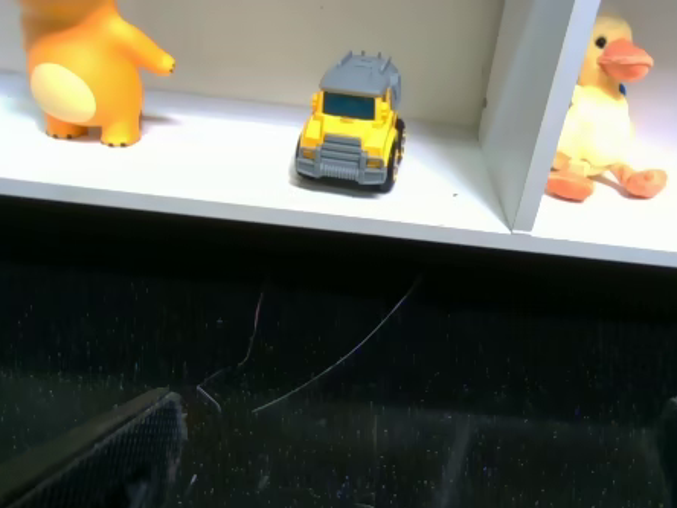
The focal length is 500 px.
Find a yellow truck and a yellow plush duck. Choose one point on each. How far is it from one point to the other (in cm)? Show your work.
Yellow truck: pixel (351, 138), depth ~ 29.3 cm
Yellow plush duck: pixel (599, 131), depth ~ 34.5 cm
Offset across the image ~ 17.1 cm
Depth offset = 34.5 - 29.3 = 5.2 cm
Straight-line distance = sqrt(offset across the image**2 + depth offset**2) = sqrt(17.1**2 + 5.2**2) = 17.9 cm
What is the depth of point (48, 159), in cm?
30.8
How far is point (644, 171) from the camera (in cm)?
36.7
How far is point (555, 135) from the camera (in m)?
0.275
